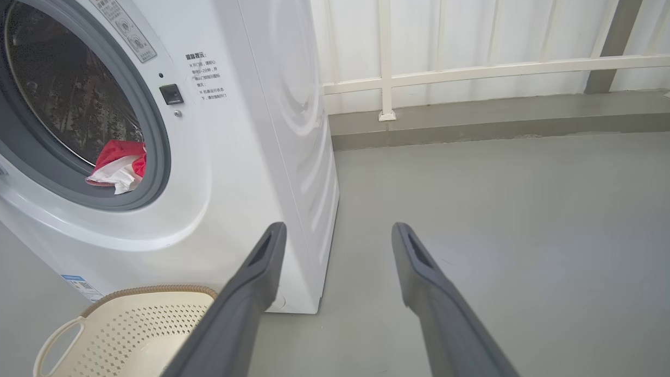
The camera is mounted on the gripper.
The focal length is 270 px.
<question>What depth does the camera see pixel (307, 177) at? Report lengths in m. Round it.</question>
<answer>0.48m</answer>
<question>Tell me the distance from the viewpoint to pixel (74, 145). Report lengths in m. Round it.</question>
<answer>0.45m</answer>
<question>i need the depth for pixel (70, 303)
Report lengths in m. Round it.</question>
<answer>0.65m</answer>
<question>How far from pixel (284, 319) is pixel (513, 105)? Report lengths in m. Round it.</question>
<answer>1.12m</answer>
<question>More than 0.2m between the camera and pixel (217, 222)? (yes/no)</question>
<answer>yes</answer>
